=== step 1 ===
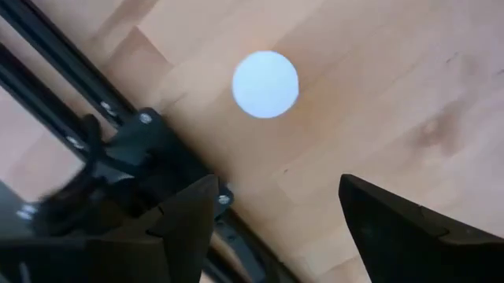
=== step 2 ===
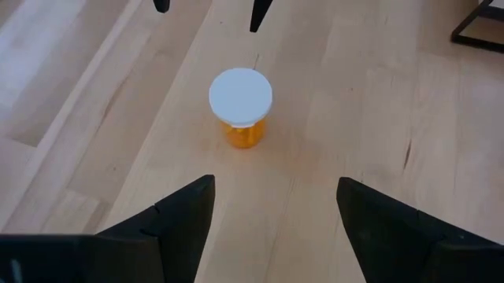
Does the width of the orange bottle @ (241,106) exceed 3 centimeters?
yes
